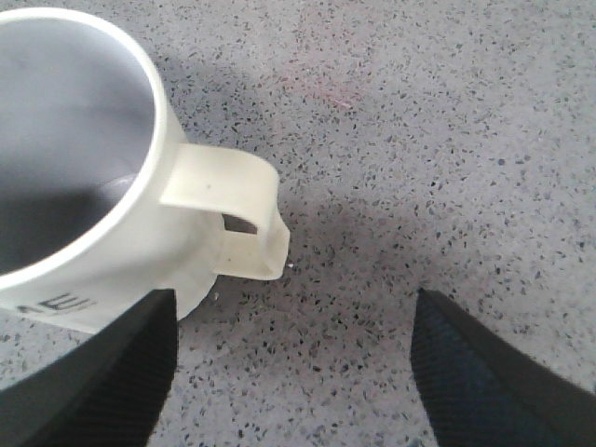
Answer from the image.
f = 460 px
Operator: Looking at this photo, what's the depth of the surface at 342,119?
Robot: 22.6 cm.
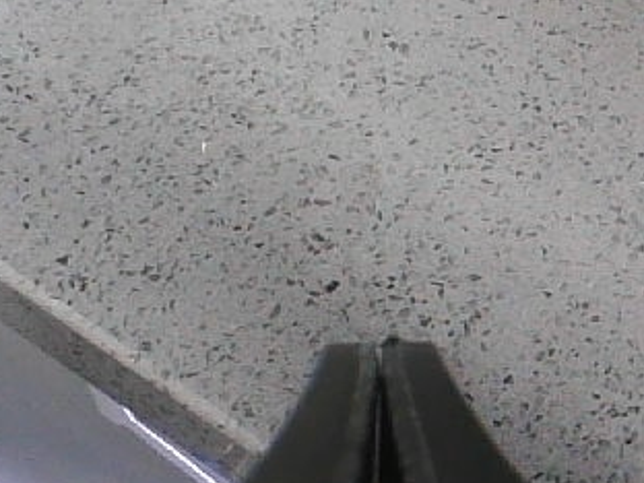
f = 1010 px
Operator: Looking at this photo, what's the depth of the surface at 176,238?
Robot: 25.5 cm.
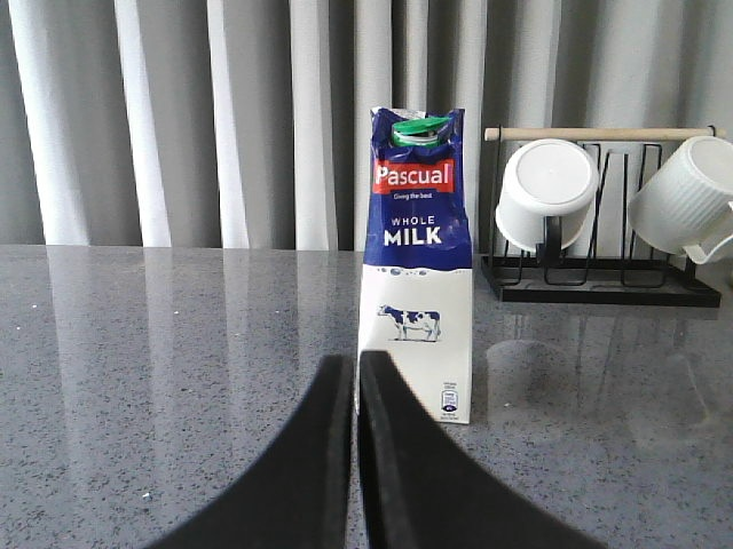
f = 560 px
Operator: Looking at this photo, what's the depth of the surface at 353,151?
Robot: 79.7 cm.
